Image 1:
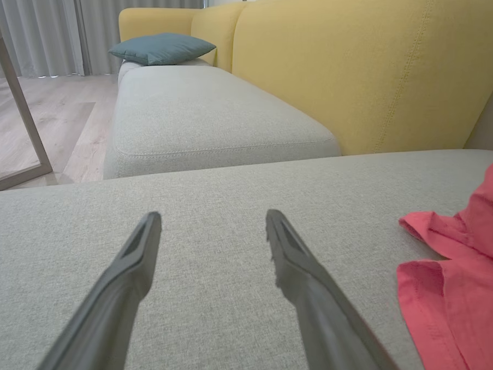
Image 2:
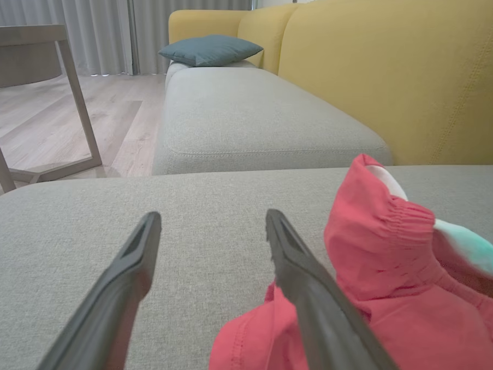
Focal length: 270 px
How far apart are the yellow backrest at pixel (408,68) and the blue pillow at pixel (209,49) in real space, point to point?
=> 1165 mm
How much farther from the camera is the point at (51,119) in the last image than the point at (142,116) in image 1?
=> 1033 mm
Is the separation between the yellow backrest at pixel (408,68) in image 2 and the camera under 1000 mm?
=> yes
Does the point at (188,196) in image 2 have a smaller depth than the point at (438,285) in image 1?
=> no
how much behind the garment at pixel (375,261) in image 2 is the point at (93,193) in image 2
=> 175 mm
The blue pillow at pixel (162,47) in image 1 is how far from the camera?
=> 1476 mm
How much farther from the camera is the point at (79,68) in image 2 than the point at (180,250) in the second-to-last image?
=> 2852 mm
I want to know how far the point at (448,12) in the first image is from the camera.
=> 547 mm
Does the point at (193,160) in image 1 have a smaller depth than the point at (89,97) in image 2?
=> yes
